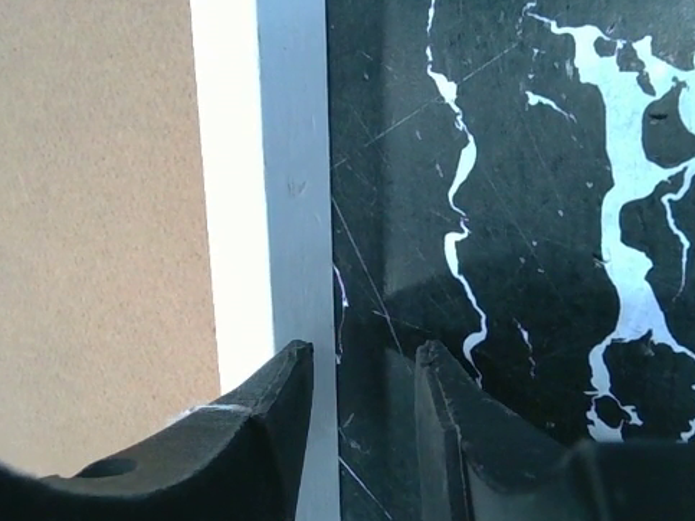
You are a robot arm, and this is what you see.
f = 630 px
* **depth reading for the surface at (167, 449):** 8.2 cm
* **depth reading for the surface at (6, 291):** 23.3 cm
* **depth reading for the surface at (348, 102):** 15.0 cm
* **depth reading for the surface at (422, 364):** 13.5 cm
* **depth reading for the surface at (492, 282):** 13.8 cm
